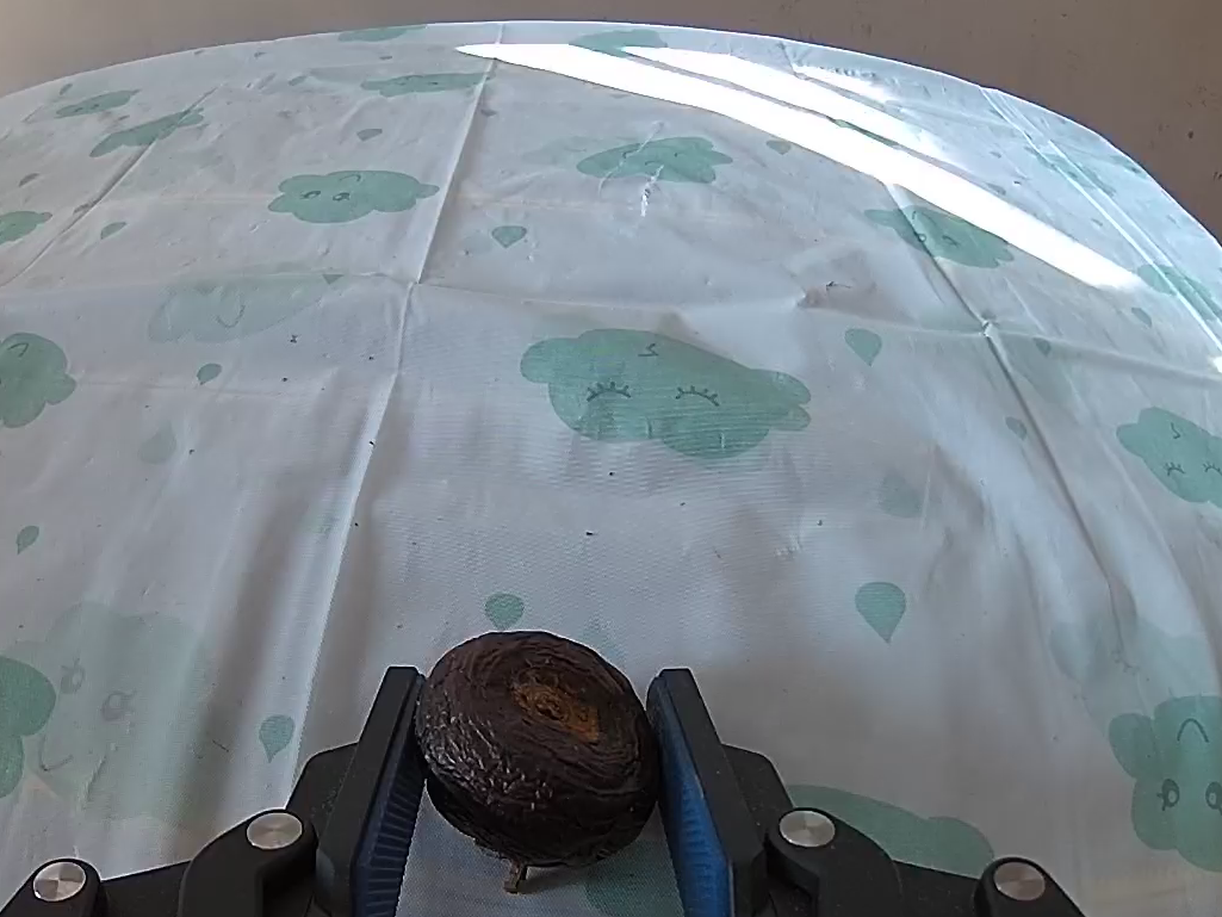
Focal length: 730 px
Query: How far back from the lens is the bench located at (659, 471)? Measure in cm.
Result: 16.2 centimeters
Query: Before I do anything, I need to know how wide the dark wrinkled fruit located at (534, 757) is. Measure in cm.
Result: 3.3 centimeters
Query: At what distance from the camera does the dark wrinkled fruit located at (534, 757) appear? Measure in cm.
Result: 9.5 centimeters
